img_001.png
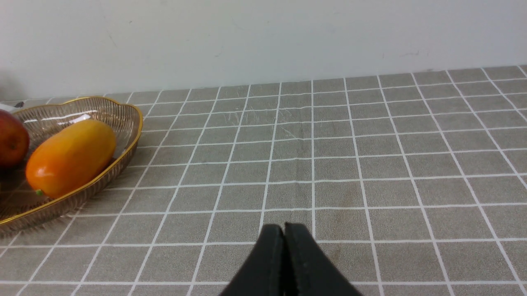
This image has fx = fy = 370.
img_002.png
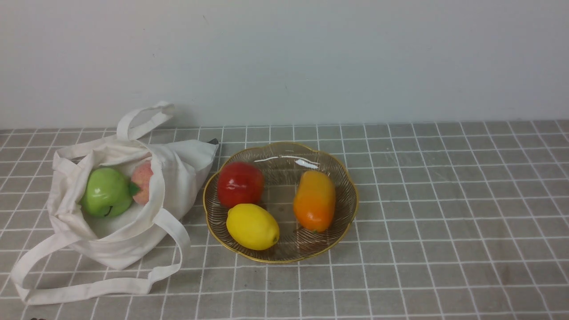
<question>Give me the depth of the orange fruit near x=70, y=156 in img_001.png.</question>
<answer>37.1 centimeters.</answer>
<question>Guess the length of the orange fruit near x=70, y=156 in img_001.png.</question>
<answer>10.7 centimeters.</answer>
